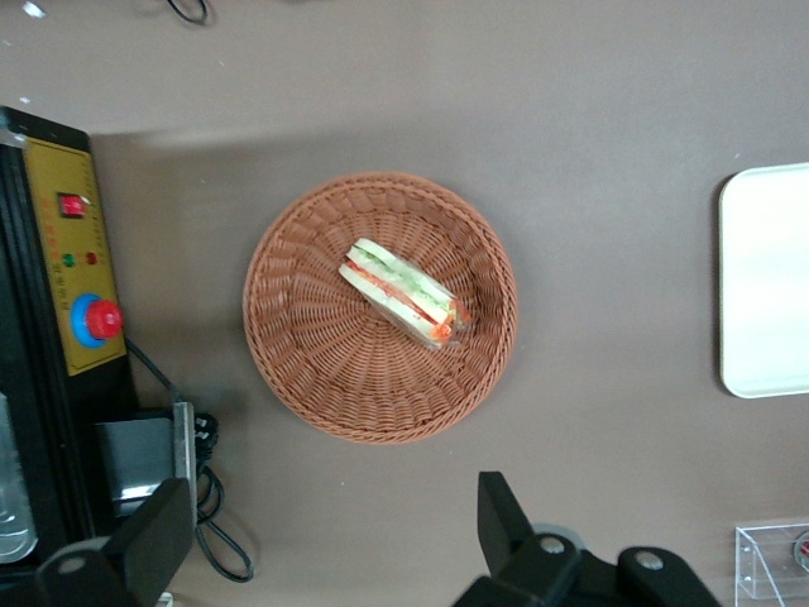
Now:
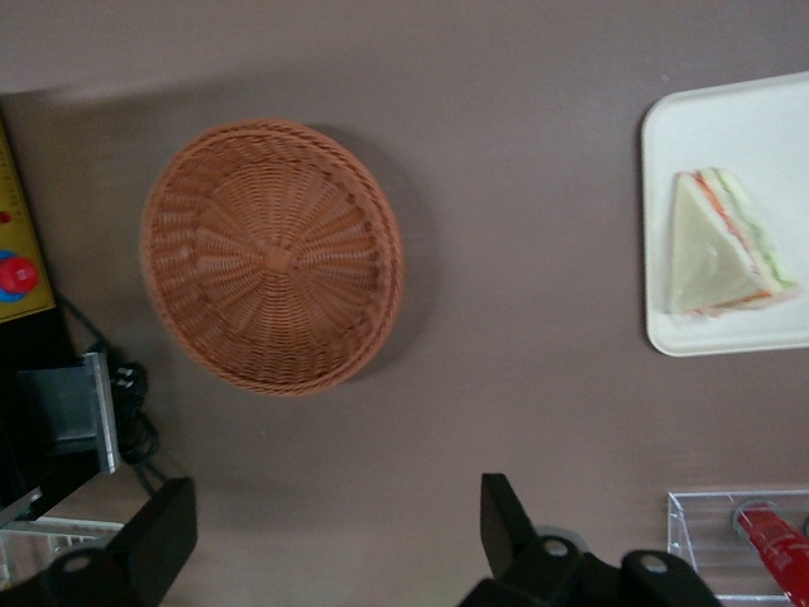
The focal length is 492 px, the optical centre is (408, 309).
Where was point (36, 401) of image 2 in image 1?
[108, 456]
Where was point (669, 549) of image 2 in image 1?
[737, 583]
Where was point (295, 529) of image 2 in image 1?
[367, 585]
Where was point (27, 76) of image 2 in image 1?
[124, 119]
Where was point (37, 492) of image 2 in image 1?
hidden
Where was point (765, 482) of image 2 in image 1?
out of view
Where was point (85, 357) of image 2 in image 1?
[174, 407]
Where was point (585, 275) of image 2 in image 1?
[666, 324]
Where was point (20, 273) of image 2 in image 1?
[109, 318]
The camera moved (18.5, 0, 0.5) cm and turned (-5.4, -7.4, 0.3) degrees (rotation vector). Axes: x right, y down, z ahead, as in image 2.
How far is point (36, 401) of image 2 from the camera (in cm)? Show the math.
Same point in image 1: (108, 456)
Lens distortion: small
With the camera's turn undone = (108, 456) rotated by (5.4, 7.4, -0.3) degrees = (195, 400)
Disparity in x = 195 − 36 = 159 px
Pixels from centre = 195 − 408 = -213 px
Depth = (focal length × move right − pixels from centre × move ahead) / disparity = (492 × 18.5 − (-213) × 0.5) / 159 = (9102 − (-106.5)) / 159 = 9208.5 / 159 = 57.9 cm
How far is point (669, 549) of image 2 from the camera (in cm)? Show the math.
Same point in image 1: (737, 583)
Lens distortion: small
With the camera's turn undone = (737, 583) rotated by (5.4, 7.4, -0.3) degrees = (820, 547)
Disparity in x = 820 − 669 = 151 px
Pixels from centre = 820 − 408 = 412 px
Depth = (focal length × move right − pixels from centre × move ahead) / disparity = (492 × 18.5 − 412 × 0.5) / 151 = (9102 − 206) / 151 = 8896 / 151 = 58.9 cm
